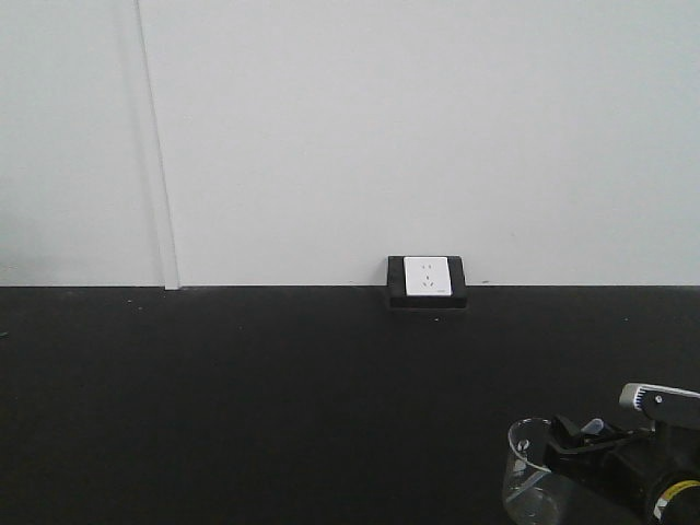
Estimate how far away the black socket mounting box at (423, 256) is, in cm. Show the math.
Actual size ≈ 14.3 cm
Endpoints: (387, 257), (459, 256)
Size in the image = √((459 - 387)² + (257 - 256)²) = 72 px
Focal length ≈ 540 px
Depth = focal length × actual size / size in the image = 540 × 14.3 / 72 = 107.2 cm
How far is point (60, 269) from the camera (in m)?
1.09
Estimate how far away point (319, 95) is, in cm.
94.6
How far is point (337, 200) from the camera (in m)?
1.03
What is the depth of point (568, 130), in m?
0.99
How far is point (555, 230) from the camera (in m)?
1.06
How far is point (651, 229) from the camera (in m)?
1.06
